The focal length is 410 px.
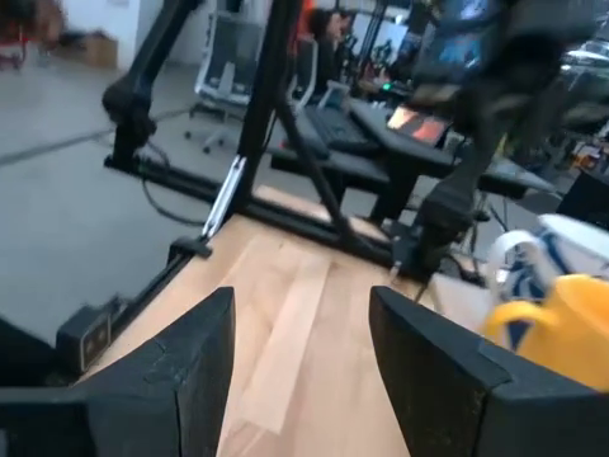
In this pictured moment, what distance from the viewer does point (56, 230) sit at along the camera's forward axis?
73.76 inches

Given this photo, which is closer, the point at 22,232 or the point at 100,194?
the point at 22,232

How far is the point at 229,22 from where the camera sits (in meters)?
3.311

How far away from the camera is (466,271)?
78.5 centimetres

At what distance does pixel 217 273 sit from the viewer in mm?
589

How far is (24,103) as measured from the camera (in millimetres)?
3229

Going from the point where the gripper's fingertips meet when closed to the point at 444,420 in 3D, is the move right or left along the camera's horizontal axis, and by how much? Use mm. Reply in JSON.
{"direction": "right", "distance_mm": 23}

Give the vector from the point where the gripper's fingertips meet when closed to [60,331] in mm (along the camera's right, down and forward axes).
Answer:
(-218, 73, 240)

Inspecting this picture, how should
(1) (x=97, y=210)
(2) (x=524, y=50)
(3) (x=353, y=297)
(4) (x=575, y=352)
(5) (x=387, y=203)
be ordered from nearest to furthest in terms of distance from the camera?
(4) (x=575, y=352) → (2) (x=524, y=50) → (3) (x=353, y=297) → (5) (x=387, y=203) → (1) (x=97, y=210)

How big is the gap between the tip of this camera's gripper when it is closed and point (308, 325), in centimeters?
45.2

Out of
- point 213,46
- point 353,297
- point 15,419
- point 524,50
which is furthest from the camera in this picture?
point 213,46

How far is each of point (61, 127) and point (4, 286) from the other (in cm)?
198.2

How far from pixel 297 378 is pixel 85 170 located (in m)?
2.501

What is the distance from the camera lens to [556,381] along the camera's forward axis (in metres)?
0.065

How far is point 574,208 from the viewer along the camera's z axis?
456.5 cm

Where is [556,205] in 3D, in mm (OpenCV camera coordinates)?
(2749, -256, 4785)

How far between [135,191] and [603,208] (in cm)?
438.4

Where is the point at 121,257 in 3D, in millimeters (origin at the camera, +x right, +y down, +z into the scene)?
(-848, 132, 1848)

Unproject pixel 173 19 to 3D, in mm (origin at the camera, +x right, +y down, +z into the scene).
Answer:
(-233, -369, 715)

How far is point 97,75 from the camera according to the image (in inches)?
182.58

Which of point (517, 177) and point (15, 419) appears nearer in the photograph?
point (15, 419)

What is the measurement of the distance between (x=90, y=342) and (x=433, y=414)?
37.2 centimetres

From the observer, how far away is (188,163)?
2.967 metres

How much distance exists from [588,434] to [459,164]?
2.370ft

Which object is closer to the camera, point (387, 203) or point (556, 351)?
point (556, 351)

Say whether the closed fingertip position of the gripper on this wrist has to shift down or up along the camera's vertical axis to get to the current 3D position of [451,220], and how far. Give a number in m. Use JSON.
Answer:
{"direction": "up", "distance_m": 0.033}
